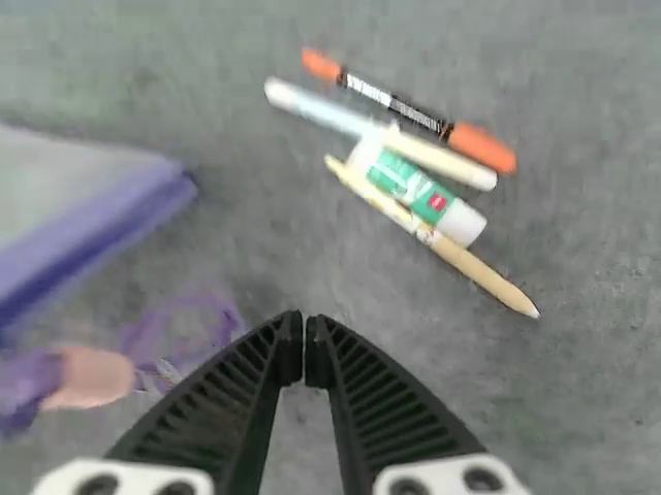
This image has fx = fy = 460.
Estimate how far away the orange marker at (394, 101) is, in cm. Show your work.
Physical size ~ 14.0 cm
Edge pixels: (301, 54), (516, 164)
Apparent size = sqrt((516 - 301)**2 + (164 - 54)**2) = 242 px
Depth = focal length * physical size / apparent size = 460 * 14.0 / 242 = 26.6 cm
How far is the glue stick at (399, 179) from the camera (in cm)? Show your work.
Physical size ~ 8.3 cm
Edge pixels: (355, 147), (478, 235)
Apparent size = sqrt((478 - 355)**2 + (235 - 147)**2) = 151 px
Depth = focal length * physical size / apparent size = 460 * 8.3 / 151 = 25.3 cm
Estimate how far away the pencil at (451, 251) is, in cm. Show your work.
Physical size ~ 14.4 cm
Edge pixels: (324, 158), (538, 316)
Apparent size = sqrt((538 - 324)**2 + (316 - 158)**2) = 266 px
Depth = focal length * physical size / apparent size = 460 * 14.4 / 266 = 24.9 cm
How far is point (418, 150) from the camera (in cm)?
26.3
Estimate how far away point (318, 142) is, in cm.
26.6
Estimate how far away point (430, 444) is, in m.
0.081
